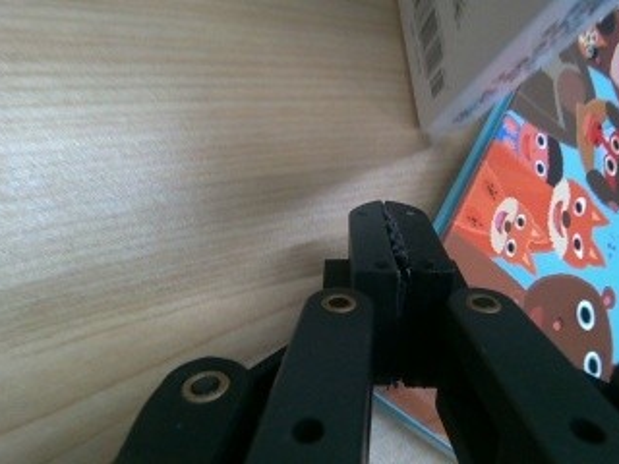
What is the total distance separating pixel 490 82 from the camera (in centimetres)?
10.6

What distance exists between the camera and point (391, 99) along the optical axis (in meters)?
0.133

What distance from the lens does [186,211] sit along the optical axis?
0.331 feet

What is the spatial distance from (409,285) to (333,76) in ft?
0.246

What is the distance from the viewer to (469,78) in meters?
0.108

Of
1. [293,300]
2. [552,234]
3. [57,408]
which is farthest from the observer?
[552,234]

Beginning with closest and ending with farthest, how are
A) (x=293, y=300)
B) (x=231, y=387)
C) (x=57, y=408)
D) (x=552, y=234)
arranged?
(x=231, y=387)
(x=57, y=408)
(x=293, y=300)
(x=552, y=234)

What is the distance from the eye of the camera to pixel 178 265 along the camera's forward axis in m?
0.098

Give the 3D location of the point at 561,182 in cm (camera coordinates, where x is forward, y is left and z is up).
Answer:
(14.8, -9.4, 1.8)

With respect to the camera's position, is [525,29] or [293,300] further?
[293,300]

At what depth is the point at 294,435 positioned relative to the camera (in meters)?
0.049

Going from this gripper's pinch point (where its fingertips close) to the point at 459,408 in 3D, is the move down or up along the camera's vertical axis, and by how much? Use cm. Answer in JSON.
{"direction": "down", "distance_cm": 2.9}

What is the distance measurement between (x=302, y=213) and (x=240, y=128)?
27mm

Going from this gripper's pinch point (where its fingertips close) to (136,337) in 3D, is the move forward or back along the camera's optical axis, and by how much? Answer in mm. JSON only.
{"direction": "back", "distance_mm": 18}

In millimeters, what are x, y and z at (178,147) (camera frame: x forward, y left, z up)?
(102, 31, 20)

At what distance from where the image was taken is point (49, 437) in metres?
0.084

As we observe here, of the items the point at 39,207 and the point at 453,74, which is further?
the point at 453,74

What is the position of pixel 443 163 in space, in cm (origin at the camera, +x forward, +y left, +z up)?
(13.9, -4.5, 2.3)

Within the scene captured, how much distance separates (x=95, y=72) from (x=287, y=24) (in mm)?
53

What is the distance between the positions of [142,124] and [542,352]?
0.306ft

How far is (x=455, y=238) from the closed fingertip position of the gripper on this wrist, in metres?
0.022

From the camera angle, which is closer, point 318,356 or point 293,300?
point 318,356

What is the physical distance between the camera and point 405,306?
3.06 inches

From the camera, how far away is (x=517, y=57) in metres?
0.096

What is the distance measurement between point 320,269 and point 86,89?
6.8 cm

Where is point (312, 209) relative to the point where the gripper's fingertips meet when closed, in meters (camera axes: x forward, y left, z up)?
(0.004, 0.018, 0.008)

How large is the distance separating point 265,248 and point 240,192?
15 millimetres
